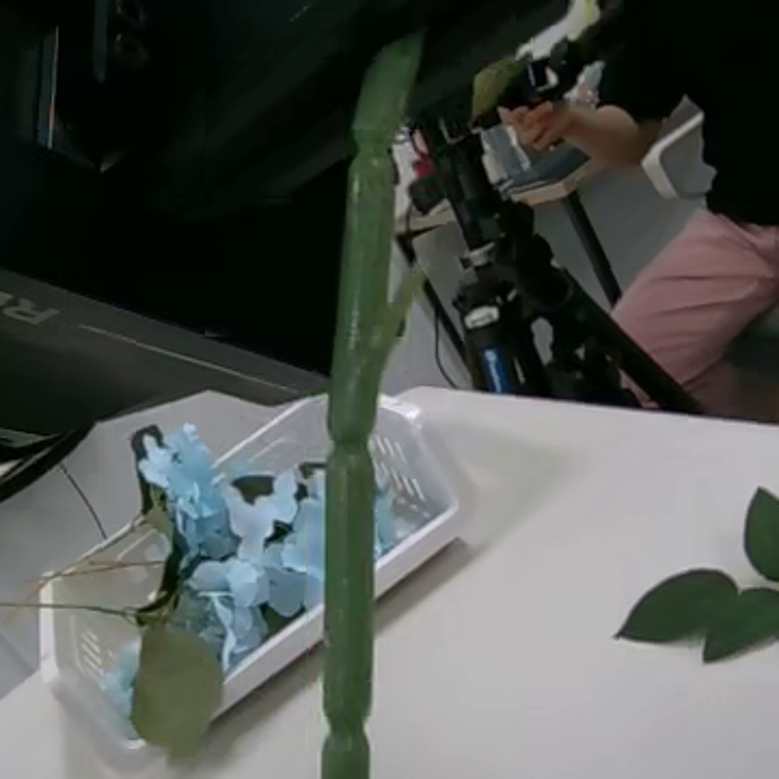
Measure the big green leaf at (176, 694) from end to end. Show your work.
Actual size: about 9.2 cm
Opposite edges: (166, 752), (188, 634)
Apparent size = sqrt((188 - 166)^2 + (752 - 634)^2) = 120 px
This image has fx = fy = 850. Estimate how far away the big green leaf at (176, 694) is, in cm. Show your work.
Depth = focal length * actual size / apparent size = 850 * 9.2 / 120 = 65.2 cm
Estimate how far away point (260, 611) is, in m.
0.717
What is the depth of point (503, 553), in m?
0.668
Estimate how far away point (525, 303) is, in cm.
104.4
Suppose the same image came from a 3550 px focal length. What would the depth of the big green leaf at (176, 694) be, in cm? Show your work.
Depth = focal length * actual size / apparent size = 3550 * 9.2 / 120 = 272.2 cm
